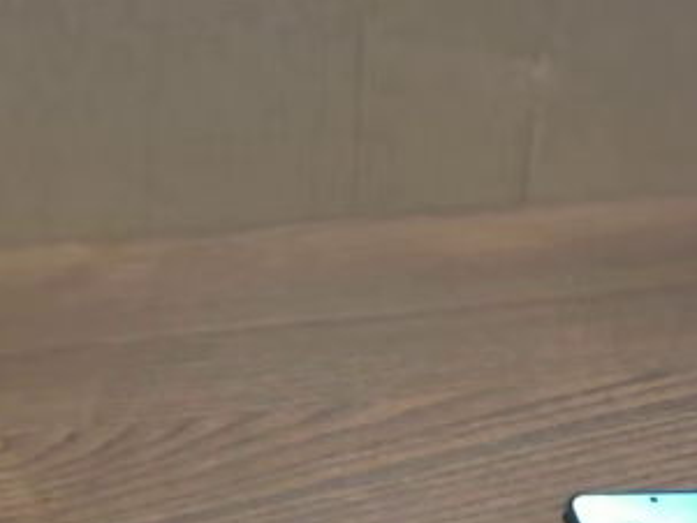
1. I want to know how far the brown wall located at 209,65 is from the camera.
approx. 56.9 centimetres
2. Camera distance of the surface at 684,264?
approx. 57.1 centimetres
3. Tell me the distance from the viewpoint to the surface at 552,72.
approx. 63.4 centimetres
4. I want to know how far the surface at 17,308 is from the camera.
approx. 49.4 centimetres
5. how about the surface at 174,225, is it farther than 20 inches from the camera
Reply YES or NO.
YES
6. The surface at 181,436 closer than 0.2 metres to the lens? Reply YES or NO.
NO
